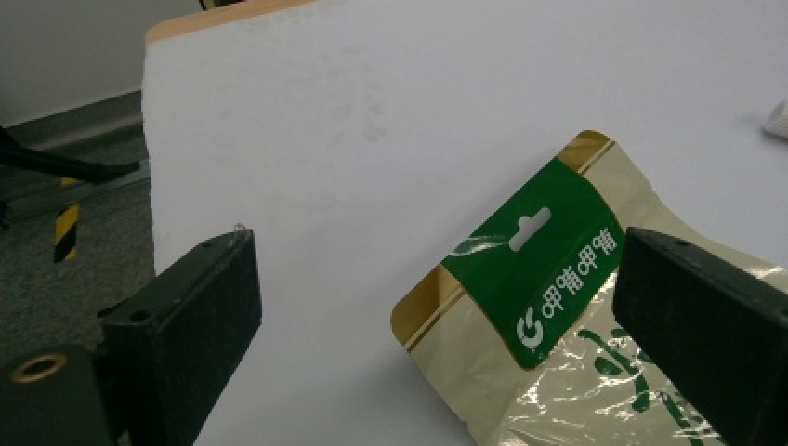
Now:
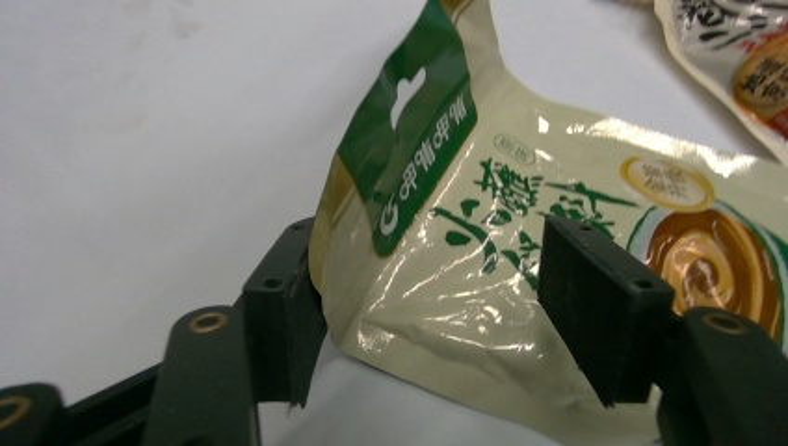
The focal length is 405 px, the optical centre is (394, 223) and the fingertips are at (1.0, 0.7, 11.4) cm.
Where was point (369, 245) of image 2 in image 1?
[507, 354]
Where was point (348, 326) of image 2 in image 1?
[490, 432]
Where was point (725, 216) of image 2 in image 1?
out of view
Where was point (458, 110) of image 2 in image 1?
[604, 242]
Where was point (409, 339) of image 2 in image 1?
out of view
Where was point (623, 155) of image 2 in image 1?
out of view
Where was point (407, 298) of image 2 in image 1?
[555, 413]
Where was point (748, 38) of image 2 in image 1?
out of view
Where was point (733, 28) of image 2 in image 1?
out of view
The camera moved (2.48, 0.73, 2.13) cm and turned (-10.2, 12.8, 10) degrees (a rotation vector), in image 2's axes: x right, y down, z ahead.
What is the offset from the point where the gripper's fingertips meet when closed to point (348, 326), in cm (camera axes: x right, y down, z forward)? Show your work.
In image 1: (490, 432)
Lens distortion: small
Without the rotation = (490, 432) rotated by (10.2, -12.8, -10) degrees = (420, 332)
Disparity in x = 420 - 348 = 72 px
Pixels from centre = 420 - 394 = 26 px
Depth = (focal length · move right - pixels from centre · move ahead) / disparity = (405 · 2.48 - 26 · 2.13) / 72 = (1004.4 - 55.38) / 72 = 949.02 / 72 = 13.2 cm
Right of the camera = (x - centre x) · depth / focal length = (348 - 394) · 13.2 / 405 = -1.5 cm
Down from the camera = (y - centre y) · depth / focal length = (326 - 223) · 13.2 / 405 = 3.4 cm
From the fingertips = (right, down, depth) - fingertips = (-1.5, 3.4, 13.2) - (1.0, 0.7, 11.4) = (-2.5, 2.7, 1.8) cm
Between the fingers? no
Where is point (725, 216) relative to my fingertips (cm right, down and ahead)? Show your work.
In image 1: out of view, so can't triangulate
Depth by eye ≈ 14.4 cm
Right of the camera = (x - centre x) · depth / focal length = (725 - 394) · 14.4 / 405 = 11.8 cm
Down from the camera = (y - centre y) · depth / focal length = (216 - 223) · 14.4 / 405 = -0.2 cm
From the fingertips = (right, down, depth) - fingertips = (11.8, -0.2, 14.4) - (1.0, 0.7, 11.4) = (10.8, -0.9, 3.0) cm
Between the fingers? no
